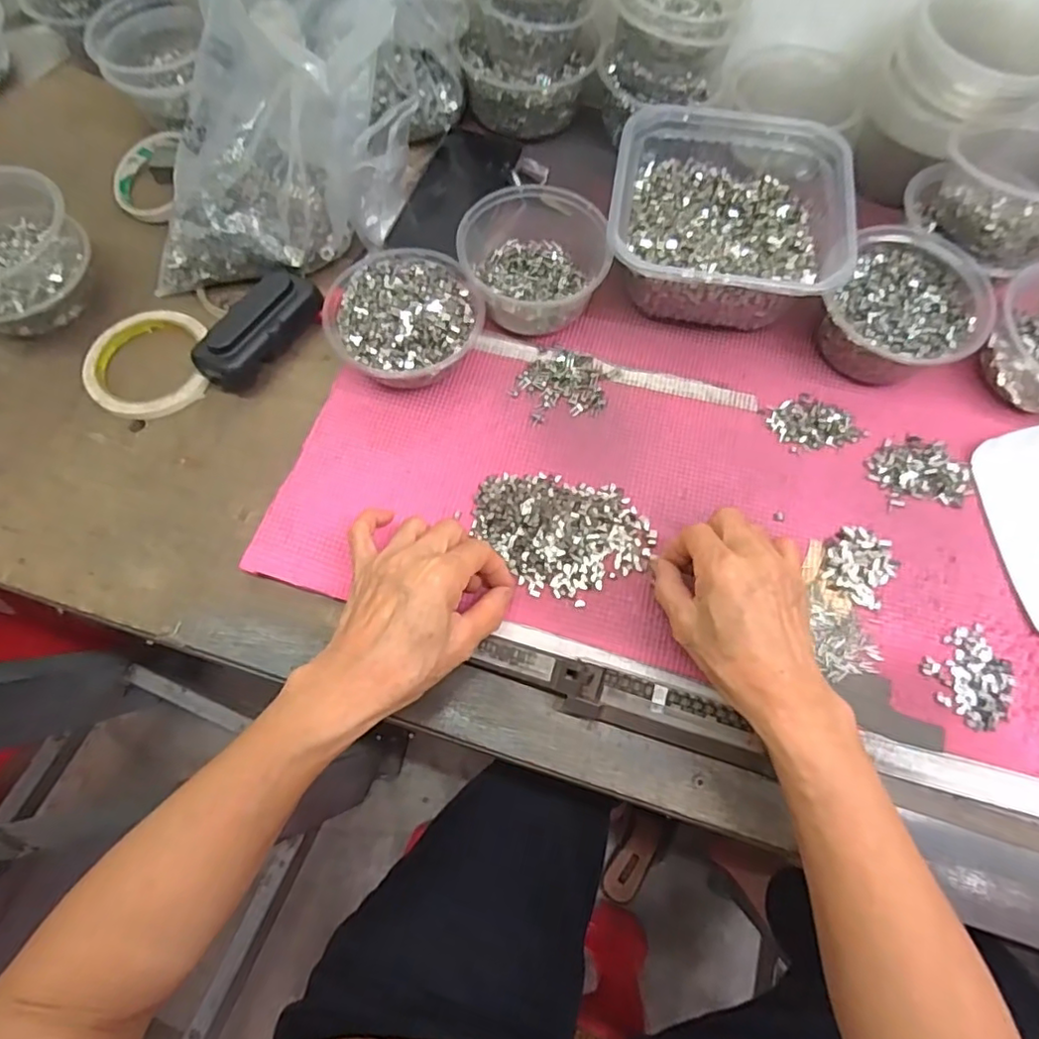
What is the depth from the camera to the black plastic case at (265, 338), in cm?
47.2
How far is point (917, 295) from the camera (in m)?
0.43
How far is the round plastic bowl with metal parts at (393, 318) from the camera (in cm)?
46.4
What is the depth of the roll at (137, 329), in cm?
48.2
